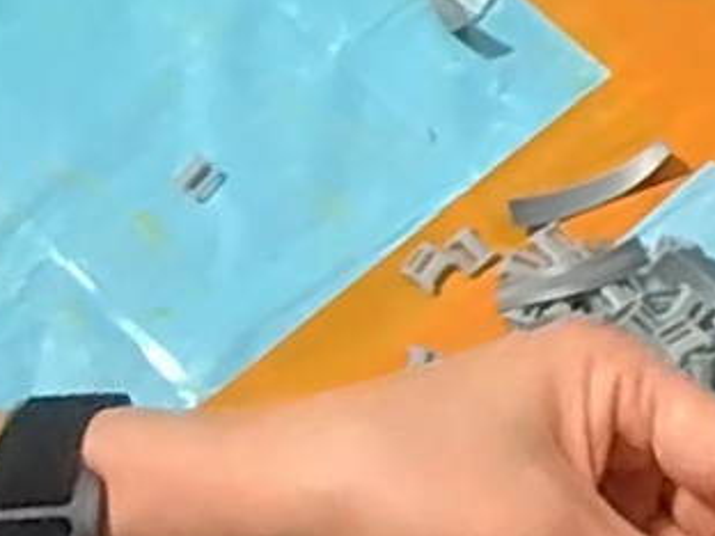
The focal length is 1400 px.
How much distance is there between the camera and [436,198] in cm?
42.3

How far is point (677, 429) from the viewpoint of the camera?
297mm

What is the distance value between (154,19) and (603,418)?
0.229 meters

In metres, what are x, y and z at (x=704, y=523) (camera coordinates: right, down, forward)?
(0.077, 0.057, 0.316)

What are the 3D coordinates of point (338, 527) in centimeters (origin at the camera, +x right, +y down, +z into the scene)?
(-0.4, 5.3, 28.8)

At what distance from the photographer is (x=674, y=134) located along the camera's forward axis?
1.434ft

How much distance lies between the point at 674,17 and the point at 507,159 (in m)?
0.081

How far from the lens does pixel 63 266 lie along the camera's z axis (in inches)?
16.31

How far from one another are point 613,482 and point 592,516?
2.9 centimetres

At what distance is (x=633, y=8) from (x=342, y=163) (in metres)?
0.114

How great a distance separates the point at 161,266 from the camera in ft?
1.359

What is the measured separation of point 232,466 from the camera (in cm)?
29.4

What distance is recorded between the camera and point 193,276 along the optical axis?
0.410 m

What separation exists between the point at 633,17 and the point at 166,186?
16.3 cm

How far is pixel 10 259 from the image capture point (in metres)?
0.416

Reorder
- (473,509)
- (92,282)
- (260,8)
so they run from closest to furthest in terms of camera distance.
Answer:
(473,509) < (92,282) < (260,8)

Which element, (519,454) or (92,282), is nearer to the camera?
(519,454)

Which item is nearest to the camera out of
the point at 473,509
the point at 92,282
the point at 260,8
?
the point at 473,509

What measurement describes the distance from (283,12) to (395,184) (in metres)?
0.077

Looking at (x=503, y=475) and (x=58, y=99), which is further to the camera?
(x=58, y=99)

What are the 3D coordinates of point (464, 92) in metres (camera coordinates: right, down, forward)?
(0.034, -0.056, 0.445)

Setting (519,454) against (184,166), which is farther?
(184,166)

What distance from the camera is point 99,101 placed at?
44.5cm
